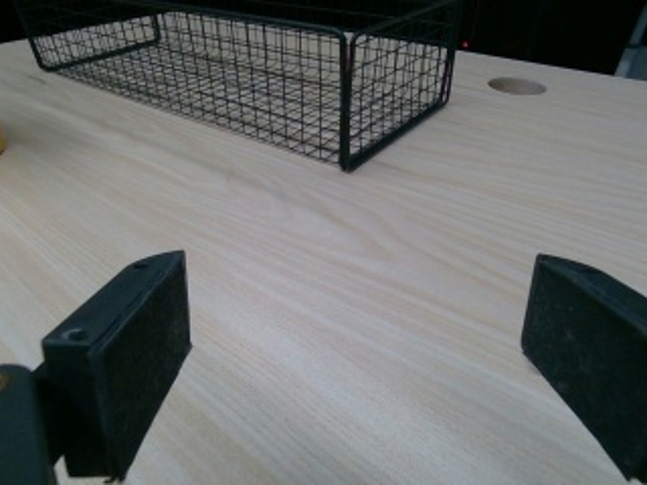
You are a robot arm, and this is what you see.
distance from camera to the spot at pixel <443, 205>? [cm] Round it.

24cm.

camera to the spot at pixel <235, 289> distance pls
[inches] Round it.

7in.

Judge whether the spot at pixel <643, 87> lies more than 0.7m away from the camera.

No.

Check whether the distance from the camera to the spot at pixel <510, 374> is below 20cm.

Yes.

